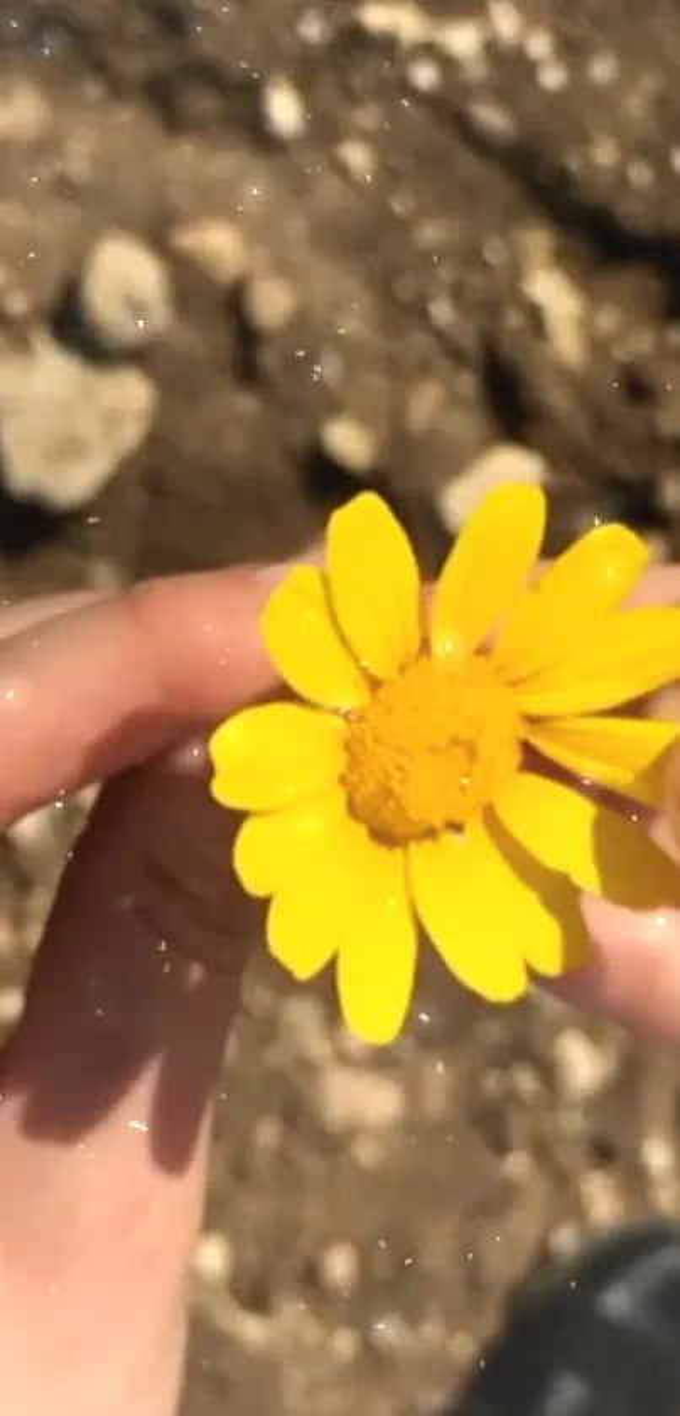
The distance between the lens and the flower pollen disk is 21cm.
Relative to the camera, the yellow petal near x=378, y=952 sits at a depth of 21cm.
